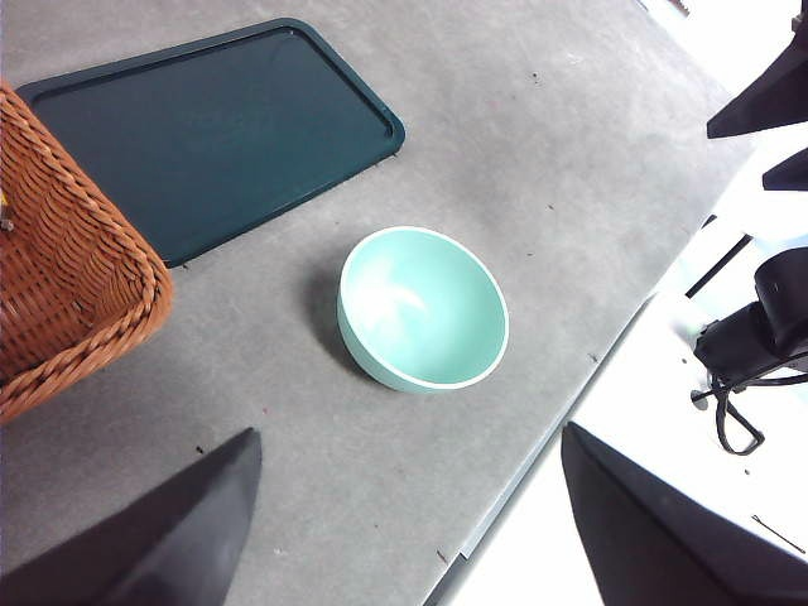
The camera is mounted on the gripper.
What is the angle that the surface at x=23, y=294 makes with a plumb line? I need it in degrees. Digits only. 88
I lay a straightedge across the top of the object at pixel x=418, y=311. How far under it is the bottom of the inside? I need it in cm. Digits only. 5.6
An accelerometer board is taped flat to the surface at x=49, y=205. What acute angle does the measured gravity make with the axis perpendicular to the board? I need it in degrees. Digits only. 67
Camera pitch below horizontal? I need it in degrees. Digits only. 53
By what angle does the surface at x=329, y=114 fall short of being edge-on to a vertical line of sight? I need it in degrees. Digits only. 90
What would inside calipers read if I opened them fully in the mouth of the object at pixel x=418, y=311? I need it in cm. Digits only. 11.4
